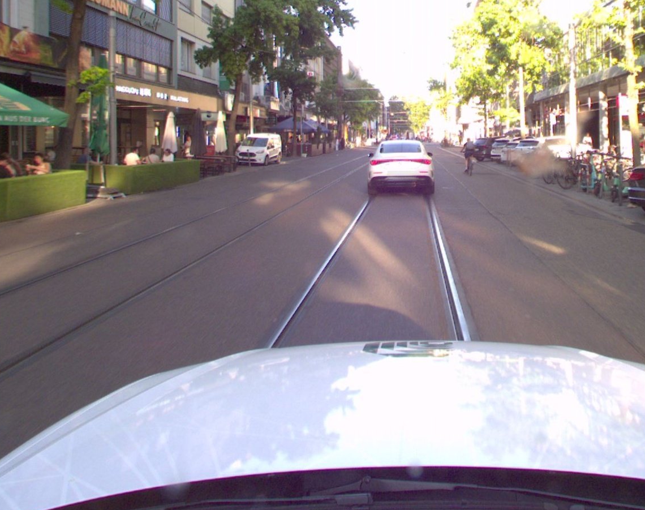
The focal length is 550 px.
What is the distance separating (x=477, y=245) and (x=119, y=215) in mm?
7871

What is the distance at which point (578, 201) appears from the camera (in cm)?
1306

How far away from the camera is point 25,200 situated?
12584 millimetres

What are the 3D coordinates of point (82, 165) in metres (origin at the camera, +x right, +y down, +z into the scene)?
(-6.70, -2.63, 16.59)

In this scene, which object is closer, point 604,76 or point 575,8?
point 575,8

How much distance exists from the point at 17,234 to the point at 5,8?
1277 centimetres

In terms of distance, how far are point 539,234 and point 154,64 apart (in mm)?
25565

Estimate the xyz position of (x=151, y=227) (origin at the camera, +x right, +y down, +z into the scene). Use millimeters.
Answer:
(-2944, -554, 10434)

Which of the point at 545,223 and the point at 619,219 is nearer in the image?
the point at 545,223

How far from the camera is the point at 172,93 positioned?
25620 millimetres

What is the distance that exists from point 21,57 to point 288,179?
9063 mm

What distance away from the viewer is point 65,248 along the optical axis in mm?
8711

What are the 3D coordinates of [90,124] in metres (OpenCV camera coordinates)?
(-7.10, -4.08, 17.83)

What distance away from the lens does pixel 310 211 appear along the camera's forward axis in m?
11.6

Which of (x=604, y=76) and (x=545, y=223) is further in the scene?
(x=604, y=76)

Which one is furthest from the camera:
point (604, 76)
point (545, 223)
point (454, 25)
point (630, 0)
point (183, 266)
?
point (454, 25)

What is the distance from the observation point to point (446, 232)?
870 cm

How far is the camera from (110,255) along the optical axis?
320 inches

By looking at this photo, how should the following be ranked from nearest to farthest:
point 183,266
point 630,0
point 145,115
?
point 183,266 < point 630,0 < point 145,115

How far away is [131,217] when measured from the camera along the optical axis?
11903 millimetres

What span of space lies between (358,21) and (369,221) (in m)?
22.1

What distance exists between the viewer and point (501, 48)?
24980mm

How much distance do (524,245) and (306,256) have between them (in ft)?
10.00
